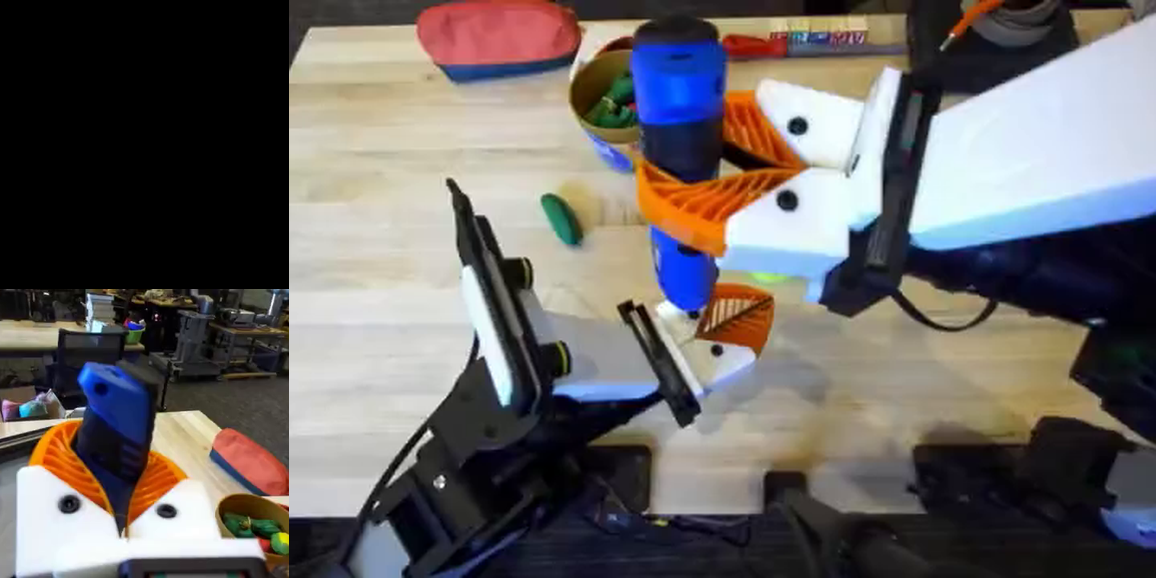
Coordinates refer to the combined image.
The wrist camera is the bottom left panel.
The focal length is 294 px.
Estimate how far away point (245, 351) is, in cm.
485.5
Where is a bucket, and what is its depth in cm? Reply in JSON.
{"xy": [236, 501], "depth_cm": 54.8}
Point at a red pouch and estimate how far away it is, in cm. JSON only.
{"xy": [252, 461], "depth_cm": 71.2}
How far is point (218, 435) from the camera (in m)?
0.810
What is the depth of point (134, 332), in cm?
252.1
